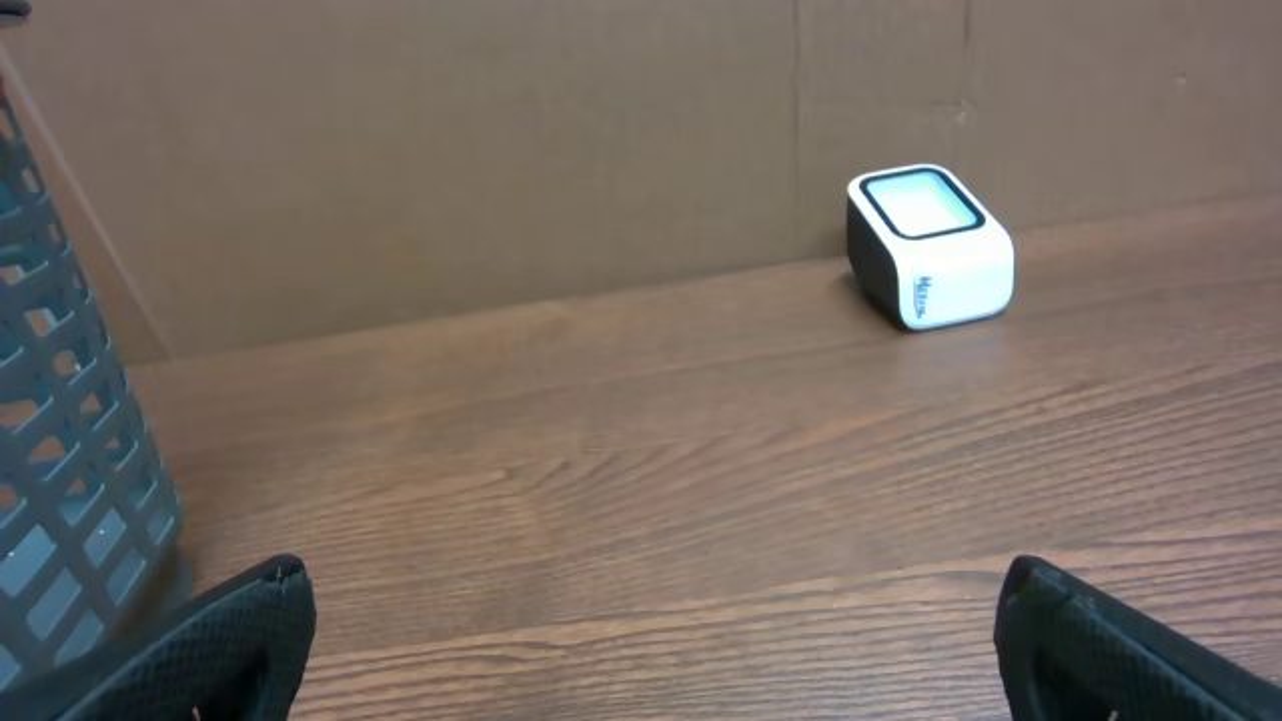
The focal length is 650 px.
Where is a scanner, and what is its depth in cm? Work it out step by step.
Pixel: (928, 245)
Edges: (851, 260), (1006, 232)
Size in the image = sqrt((1006 - 851)**2 + (260 - 232)**2) = 158 px
True size ~ 11.3 cm
Distance from the camera = focal length * true size / size in the image = 650 * 11.3 / 158 = 46.5 cm
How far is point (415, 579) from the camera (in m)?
0.331
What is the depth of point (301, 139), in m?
0.562
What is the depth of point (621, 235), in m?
0.613
